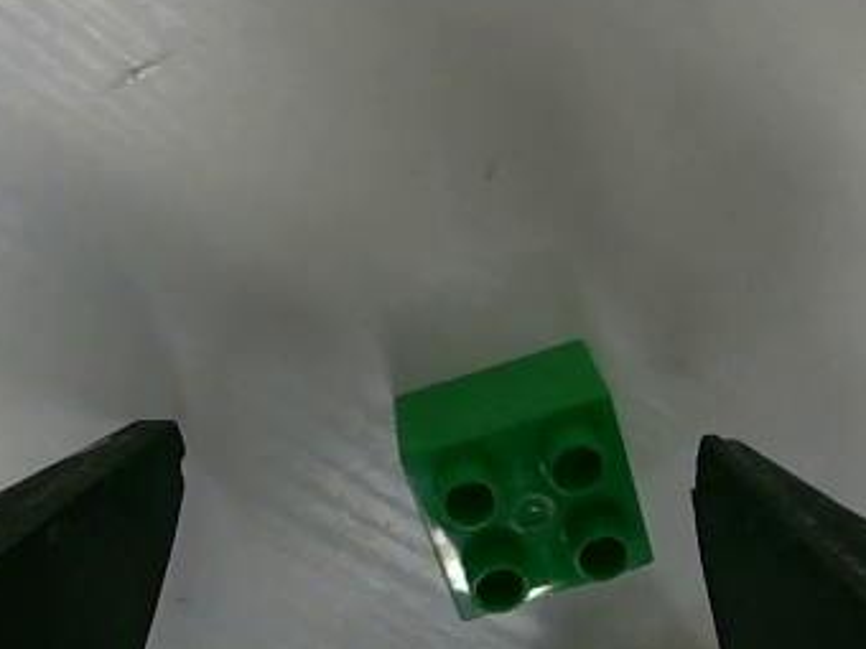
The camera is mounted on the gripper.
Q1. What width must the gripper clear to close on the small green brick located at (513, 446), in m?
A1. 0.031

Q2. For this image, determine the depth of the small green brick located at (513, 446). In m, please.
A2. 0.144

